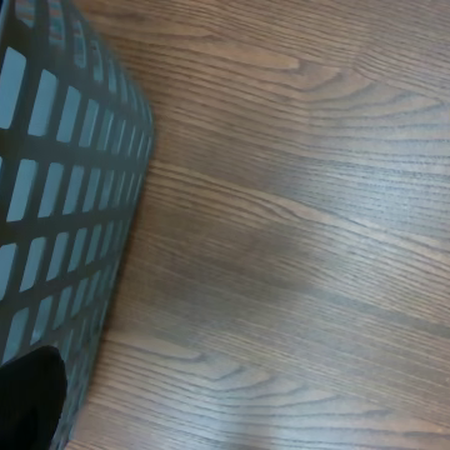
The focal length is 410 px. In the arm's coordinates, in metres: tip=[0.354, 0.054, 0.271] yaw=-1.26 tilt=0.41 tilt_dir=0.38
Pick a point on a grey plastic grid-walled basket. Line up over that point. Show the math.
Grey plastic grid-walled basket: pixel (36, 195)
Spot straight below the gripper: (278, 249)
Gap right in the picture ~ -0.104 m
Gap up in the picture ~ 0.043 m
Picture right, in the arm's axes = (cos(yaw), sin(yaw)) = (cos(-1.26), sin(-1.26)) = (0.306, -0.952)
Picture up, in the arm's axes = (-sin(yaw), cos(yaw)) = (0.952, 0.306)
Move = gap right * picture right + gap up * picture up = -0.104 * (0.306, -0.952) + 0.043 * (0.952, 0.306) = (0.009, 0.112) m
Goal = tip + move = (0.354, 0.054) + (0.009, 0.112) = (0.363, 0.166) m
Length of the move = sqrt(0.009**2 + 0.112**2) = 0.112 m
Already lined up (within 0.02 m)? 0.112 >= 0.02, so no
